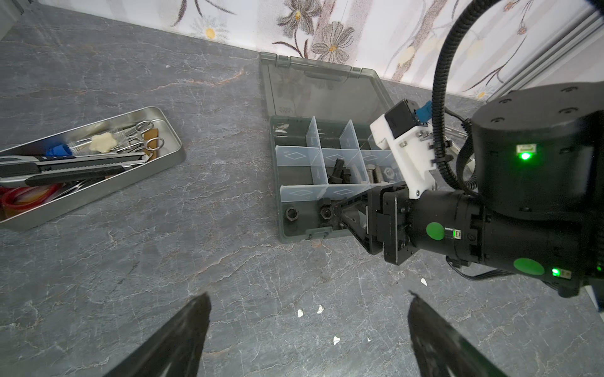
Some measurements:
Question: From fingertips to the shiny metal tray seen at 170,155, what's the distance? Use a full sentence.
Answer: Right now, the shiny metal tray is 0.299 m from the gripper tips.

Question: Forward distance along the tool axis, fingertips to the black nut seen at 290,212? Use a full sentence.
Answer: For the fingertips to be even with the black nut seen at 290,212, the arm must advance 0.220 m.

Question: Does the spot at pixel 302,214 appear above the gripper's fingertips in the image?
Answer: Yes.

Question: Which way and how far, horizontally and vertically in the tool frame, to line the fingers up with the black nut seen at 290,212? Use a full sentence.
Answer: To line the gripper up with the black nut seen at 290,212 in its own frame, it should move 0.025 m left and 0.097 m down.

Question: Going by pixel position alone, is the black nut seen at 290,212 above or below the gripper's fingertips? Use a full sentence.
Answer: In the image, the black nut seen at 290,212 is above the gripper's fingertips.

